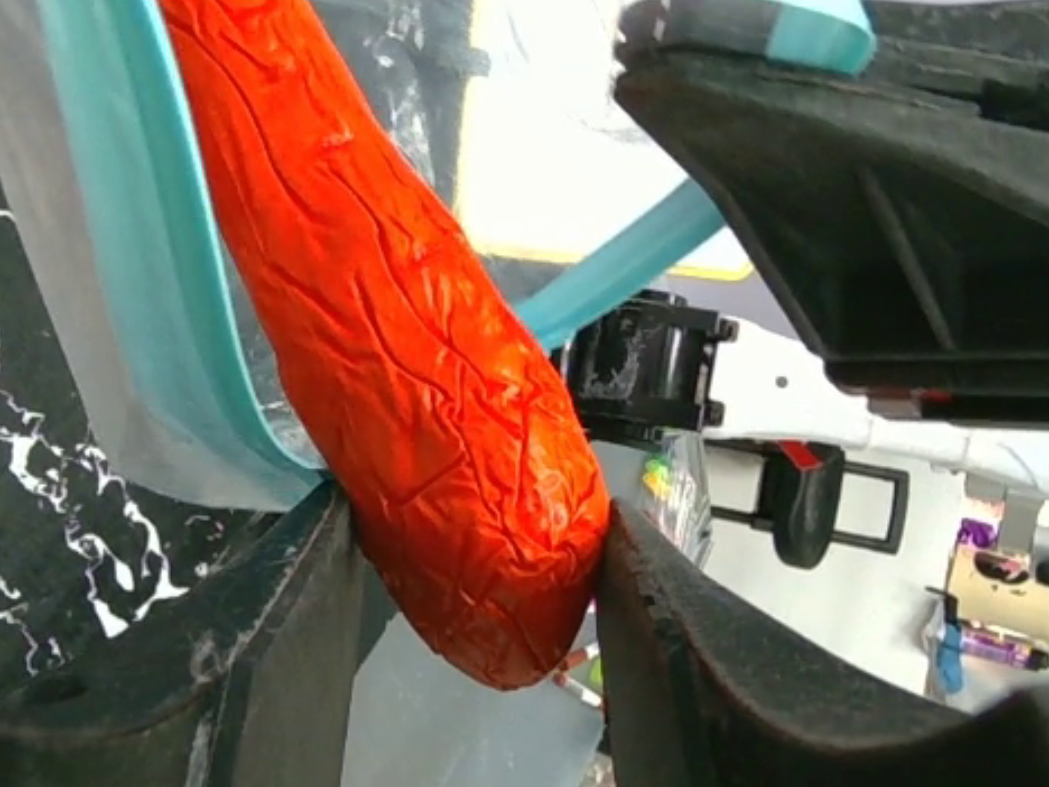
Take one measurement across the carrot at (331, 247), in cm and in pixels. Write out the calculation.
Physical size ≈ 2.7 cm
Edges: (247, 289), (434, 197)
Apparent size = √((434 − 247)² + (289 − 197)²) = 208 px
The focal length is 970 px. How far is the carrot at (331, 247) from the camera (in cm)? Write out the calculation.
Depth = focal length × physical size / apparent size = 970 × 2.7 / 208 = 12.6 cm
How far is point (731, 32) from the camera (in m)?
0.126
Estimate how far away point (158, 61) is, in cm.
11.3
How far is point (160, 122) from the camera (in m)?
0.116
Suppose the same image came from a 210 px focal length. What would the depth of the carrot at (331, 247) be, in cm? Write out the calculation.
Depth = focal length × physical size / apparent size = 210 × 2.7 / 208 = 2.7 cm
